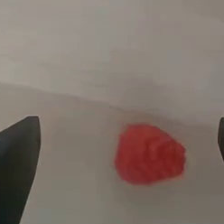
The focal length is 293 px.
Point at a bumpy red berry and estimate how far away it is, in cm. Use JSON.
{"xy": [150, 154], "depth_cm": 12.6}
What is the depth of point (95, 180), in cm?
13.5
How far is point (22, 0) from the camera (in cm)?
14.2
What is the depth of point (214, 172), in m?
0.13
